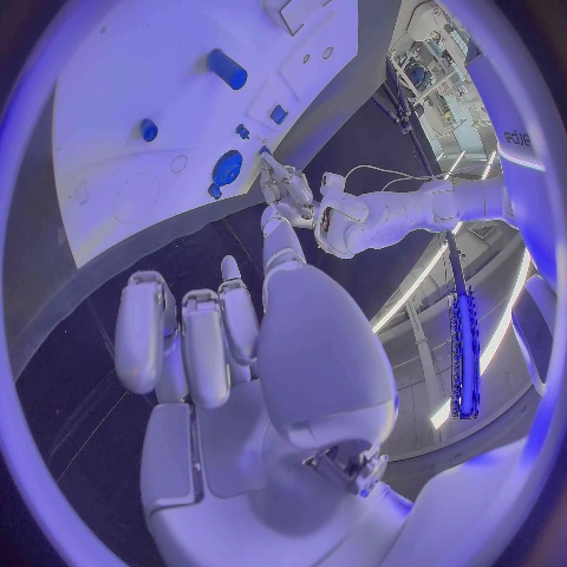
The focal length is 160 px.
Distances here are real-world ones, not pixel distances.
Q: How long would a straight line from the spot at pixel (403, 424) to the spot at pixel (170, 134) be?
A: About 3.472 m
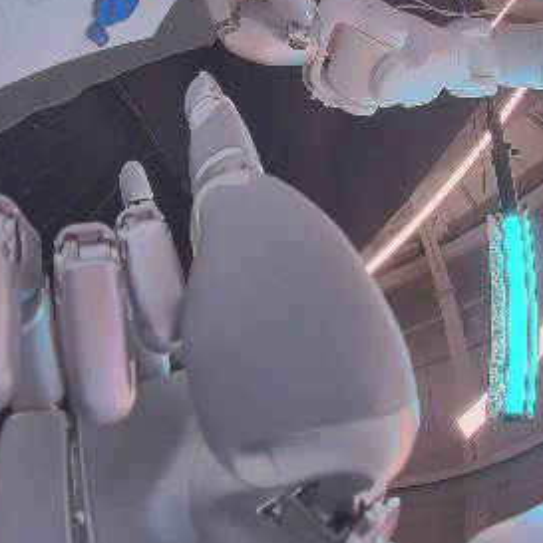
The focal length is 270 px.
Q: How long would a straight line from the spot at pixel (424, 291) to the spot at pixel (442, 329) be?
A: About 0.380 m
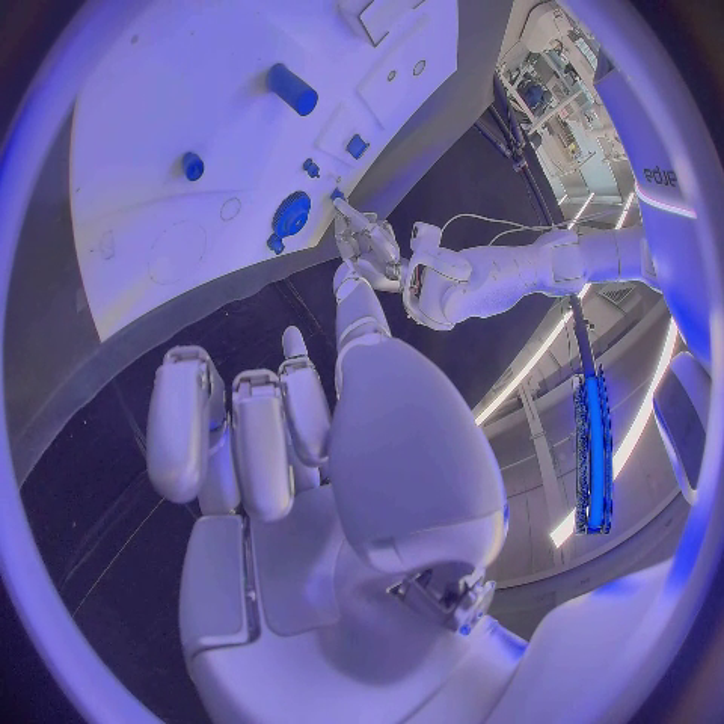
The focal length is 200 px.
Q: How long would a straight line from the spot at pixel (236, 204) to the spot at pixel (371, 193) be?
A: About 0.360 m
